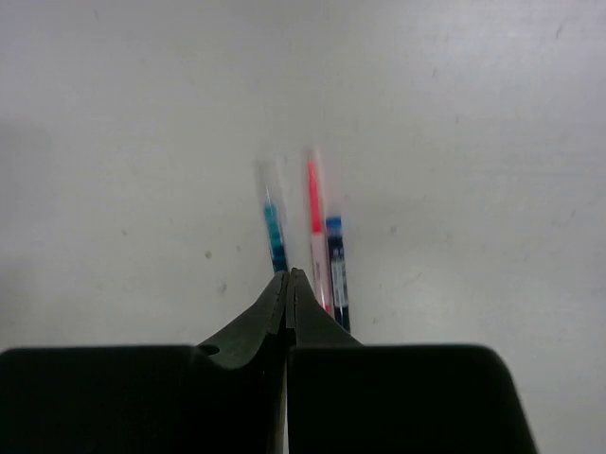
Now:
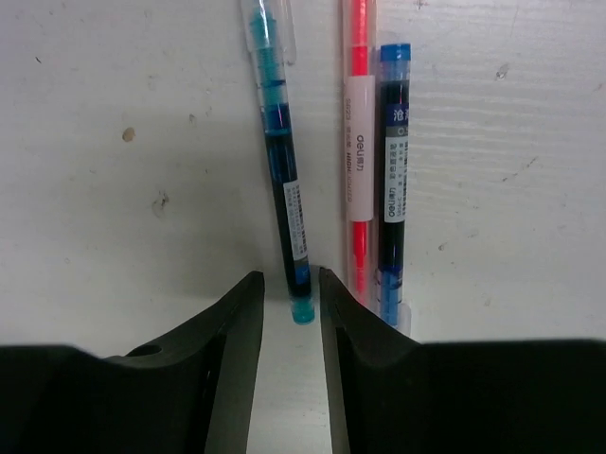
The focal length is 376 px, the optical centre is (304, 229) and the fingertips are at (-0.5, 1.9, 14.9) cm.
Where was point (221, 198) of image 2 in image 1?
[252, 288]
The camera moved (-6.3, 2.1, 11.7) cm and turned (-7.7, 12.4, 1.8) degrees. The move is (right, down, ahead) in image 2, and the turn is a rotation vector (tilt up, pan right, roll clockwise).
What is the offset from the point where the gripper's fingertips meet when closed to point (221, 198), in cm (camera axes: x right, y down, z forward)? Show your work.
In image 1: (252, 288)
Lens distortion: small
Without the rotation = (252, 288) rotated by (7.7, -12.4, -1.8) degrees = (167, 242)
Disparity in x = 167 - 221 = -54 px
Pixels from centre = 167 - 304 = -137 px
Depth = (focal length * move right - pixels from centre * move ahead) / disparity = (376 * (-6.3) - (-137) * 11.7) / (-54) = (-2368.8 - (-1602.9)) / (-54) = -765.9 / (-54) = 14.2 cm
Right of the camera = (x - centre x) * depth / focal length = (221 - 304) * 14.2 / 376 = -3.1 cm
Down from the camera = (y - centre y) * depth / focal length = (198 - 229) * 14.2 / 376 = -1.2 cm
Offset = (right, down, depth) - fingertips = (-3.1, -1.2, 14.2) - (-0.5, 1.9, 14.9) = (-2.6, -3.1, -0.7) cm
Between the fingers? no
